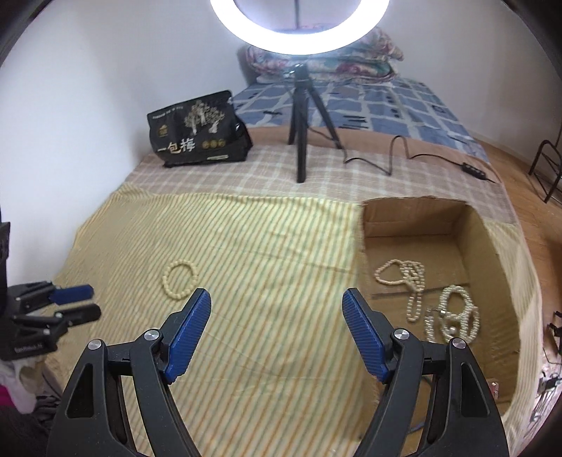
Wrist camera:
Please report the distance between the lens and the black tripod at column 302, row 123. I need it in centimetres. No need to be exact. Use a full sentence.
The depth at the black tripod at column 302, row 123 is 32 cm.

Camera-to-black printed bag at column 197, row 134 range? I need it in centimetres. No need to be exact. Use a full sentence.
The distance from the camera to the black printed bag at column 197, row 134 is 40 cm.

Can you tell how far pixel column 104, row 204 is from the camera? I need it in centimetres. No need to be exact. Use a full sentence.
Pixel column 104, row 204 appears at a camera distance of 41 cm.

